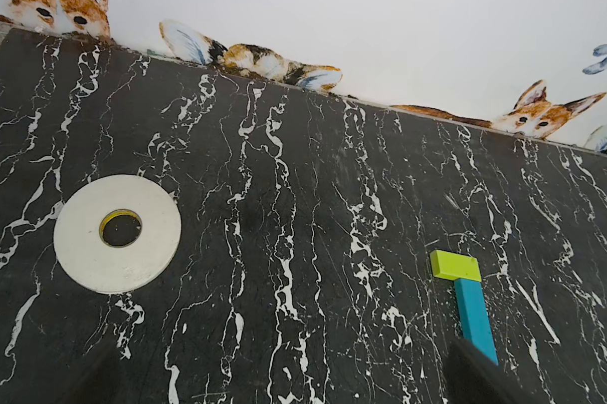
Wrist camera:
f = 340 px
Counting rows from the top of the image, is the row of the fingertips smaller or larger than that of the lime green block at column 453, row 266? larger
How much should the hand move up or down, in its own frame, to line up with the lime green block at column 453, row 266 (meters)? down: 0.207
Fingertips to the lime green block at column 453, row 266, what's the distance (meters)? 0.398
